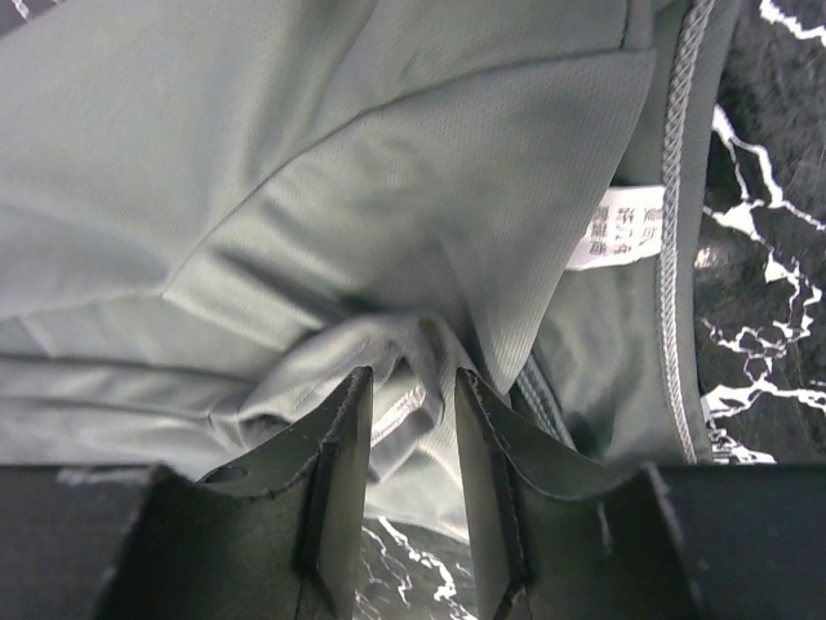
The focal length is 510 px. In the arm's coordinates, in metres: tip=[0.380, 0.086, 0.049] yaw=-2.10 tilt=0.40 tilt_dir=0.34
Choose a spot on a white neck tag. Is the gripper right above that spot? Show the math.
White neck tag: at (613, 226)
Where the gripper would land: (418, 367)
Error right in the picture ~ 0.048 m
Error up in the picture ~ 0.040 m
Picture right, in the arm's axes = (cos(yaw), sin(yaw)) = (cos(-2.10), sin(-2.10)) = (-0.505, -0.863)
Picture up, in the arm's axes = (-sin(yaw), cos(yaw)) = (0.863, -0.505)
Move = error right * picture right + error up * picture up = 0.048 * (-0.505, -0.863) + 0.040 * (0.863, -0.505) = (0.010, -0.062) m
Target = tip + move = (0.380, 0.086) + (0.010, -0.062) = (0.390, 0.024) m
Length of the move = sqrt(0.010**2 + (-0.062)**2) = 0.063 m
Lined up (within 0.02 m)? 0.063 >= 0.02, so no
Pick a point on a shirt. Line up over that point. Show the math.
Shirt: at (323, 155)
Where the gripper would land: (418, 367)
Error right in the picture ~ -0.036 m
Error up in the picture ~ 0.054 m
Picture right, in the arm's axes = (cos(yaw), sin(yaw)) = (cos(-2.10), sin(-2.10)) = (-0.505, -0.863)
Picture up, in the arm's axes = (-sin(yaw), cos(yaw)) = (0.863, -0.505)
Move = error right * picture right + error up * picture up = -0.036 * (-0.505, -0.863) + 0.054 * (0.863, -0.505) = (0.065, 0.004) m
Target = tip + move = (0.380, 0.086) + (0.065, 0.004) = (0.445, 0.090) m
Length of the move = sqrt(0.065**2 + 0.004**2) = 0.065 m
Lined up to begin with (within 0.02 m)? 0.065 >= 0.02, so no
